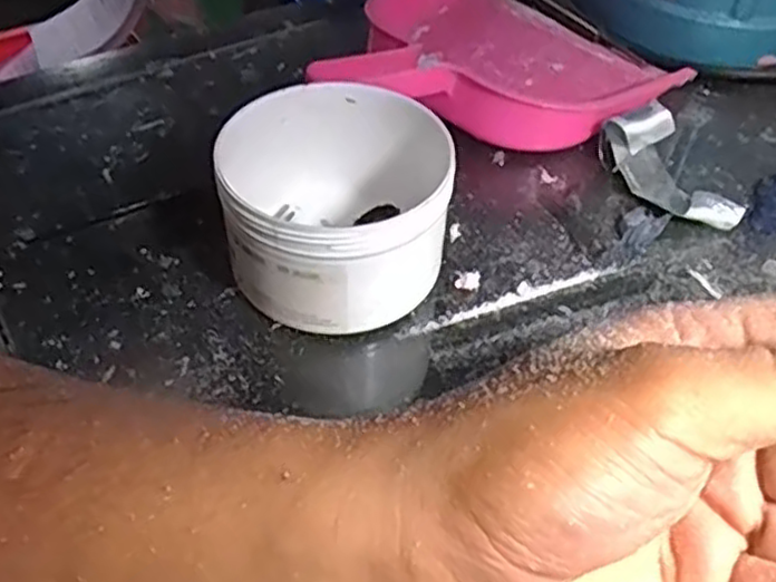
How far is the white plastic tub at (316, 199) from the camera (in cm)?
31.6
